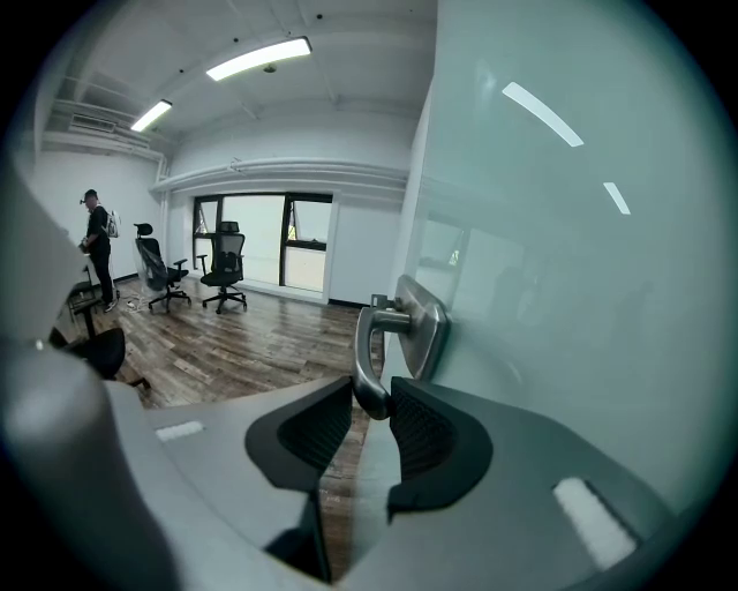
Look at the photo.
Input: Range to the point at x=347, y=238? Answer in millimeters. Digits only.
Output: 2453
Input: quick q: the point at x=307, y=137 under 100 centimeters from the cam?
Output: No.
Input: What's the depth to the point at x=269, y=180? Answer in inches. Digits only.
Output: 88.5
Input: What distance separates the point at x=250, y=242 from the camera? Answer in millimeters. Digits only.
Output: 2741
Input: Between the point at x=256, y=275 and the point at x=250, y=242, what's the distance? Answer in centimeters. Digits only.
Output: 60.1
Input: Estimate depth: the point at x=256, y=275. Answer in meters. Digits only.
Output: 2.895
